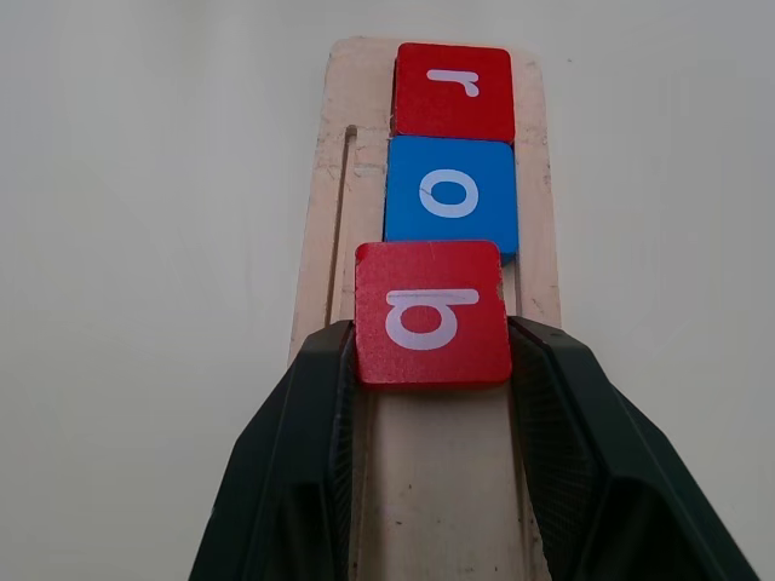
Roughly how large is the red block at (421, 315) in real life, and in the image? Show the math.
Physical size ≈ 2.9 cm
Edge pixels: (355, 316), (505, 314)
Apparent size = √((505 − 355)² + (316 − 314)²) = 150 px
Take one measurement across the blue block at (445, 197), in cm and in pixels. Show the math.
Physical size ≈ 3.0 cm
Edge pixels: (386, 194), (515, 202)
Apparent size = √((515 − 386)² + (202 − 194)²) = 129 px
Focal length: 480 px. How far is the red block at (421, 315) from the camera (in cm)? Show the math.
Depth = focal length × physical size ÷ apparent size = 480 × 2.9 ÷ 150 = 9.3 cm
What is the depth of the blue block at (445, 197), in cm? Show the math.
Depth = focal length × physical size ÷ apparent size = 480 × 3.0 ÷ 129 = 11.2 cm
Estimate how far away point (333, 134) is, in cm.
12.4
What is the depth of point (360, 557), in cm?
8.7
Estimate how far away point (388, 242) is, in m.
0.100
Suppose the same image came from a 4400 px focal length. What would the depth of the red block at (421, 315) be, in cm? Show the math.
Depth = focal length × physical size ÷ apparent size = 4400 × 2.9 ÷ 150 = 85.1 cm
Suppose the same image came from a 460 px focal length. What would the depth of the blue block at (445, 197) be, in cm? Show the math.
Depth = focal length × physical size ÷ apparent size = 460 × 3.0 ÷ 129 = 10.7 cm
